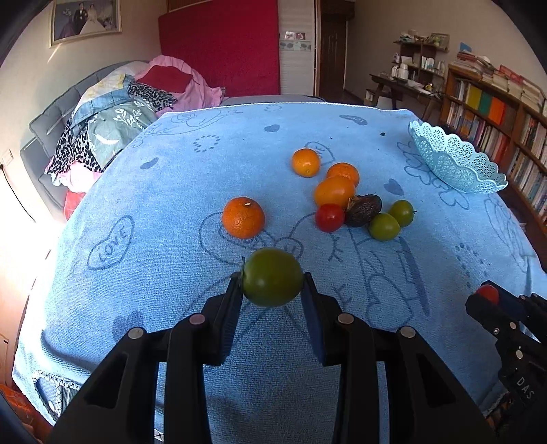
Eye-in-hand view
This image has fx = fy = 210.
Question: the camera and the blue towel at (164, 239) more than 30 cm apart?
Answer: No

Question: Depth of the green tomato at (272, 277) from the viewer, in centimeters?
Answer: 10.0 cm

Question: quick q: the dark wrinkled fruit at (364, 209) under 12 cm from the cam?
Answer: No

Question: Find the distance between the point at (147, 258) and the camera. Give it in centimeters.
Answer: 17.7 cm

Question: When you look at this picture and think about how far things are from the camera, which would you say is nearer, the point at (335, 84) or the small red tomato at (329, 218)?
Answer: The small red tomato at (329, 218)

